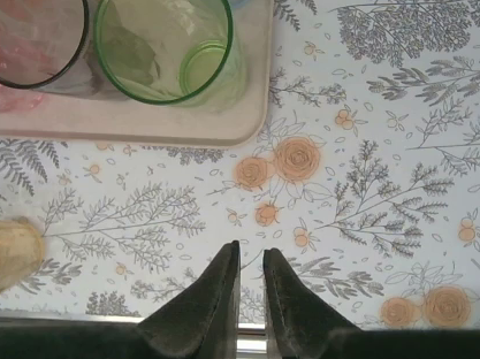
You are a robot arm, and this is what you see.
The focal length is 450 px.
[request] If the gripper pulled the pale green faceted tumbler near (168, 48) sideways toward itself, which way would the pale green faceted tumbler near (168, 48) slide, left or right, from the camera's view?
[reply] right
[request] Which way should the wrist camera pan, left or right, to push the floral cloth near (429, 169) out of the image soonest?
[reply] left
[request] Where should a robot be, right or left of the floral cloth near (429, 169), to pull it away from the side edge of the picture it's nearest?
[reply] left
